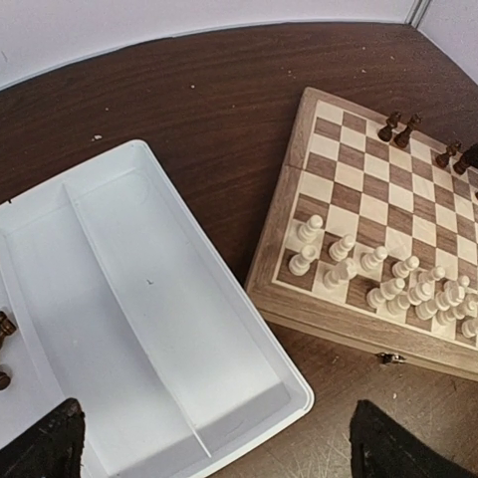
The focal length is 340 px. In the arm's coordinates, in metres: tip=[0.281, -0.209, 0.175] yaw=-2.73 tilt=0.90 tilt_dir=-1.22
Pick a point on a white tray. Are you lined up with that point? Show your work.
White tray: pixel (140, 328)
Where the gripper would land if it went straight down: (202, 413)
Offset right in the image ≈ -0.051 m
Offset up in the image ≈ 0.067 m
Image right, in the arm's axes = (cos(yaw), sin(yaw)) = (cos(-2.73), sin(-2.73)) = (-0.916, -0.400)
Image up, in the arm's axes = (-sin(yaw), cos(yaw)) = (0.400, -0.916)
Move = offset right · image right + offset up · image up = -0.051 · (-0.916, -0.400) + 0.067 · (0.400, -0.916) = (0.074, -0.041) m
Target = tip + move = (0.281, -0.209) + (0.074, -0.041) = (0.355, -0.250) m
Length of the move = √(0.074² + (-0.041)²) = 0.085 m
Lined up (within 0.02 m)? 0.085 ≥ 0.02, so no
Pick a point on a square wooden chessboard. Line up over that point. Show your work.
Square wooden chessboard: pixel (375, 191)
Where the gripper would land if it went straight down: (202, 413)
Offset right in the image ≈ 0.169 m
Offset up in the image ≈ 0.198 m
Image right, in the arm's axes = (cos(yaw), sin(yaw)) = (cos(-2.73), sin(-2.73)) = (-0.916, -0.400)
Image up, in the arm's axes = (-sin(yaw), cos(yaw)) = (0.400, -0.916)
Move = offset right · image right + offset up · image up = 0.169 · (-0.916, -0.400) + 0.198 · (0.400, -0.916) = (-0.076, -0.249) m
Target = tip + move = (0.281, -0.209) + (-0.076, -0.249) = (0.205, -0.458) m
Length of the move = √((-0.076)² + (-0.249)²) = 0.260 m
Lined up to begin with (within 0.02 m)? 0.260 ≥ 0.02, so no
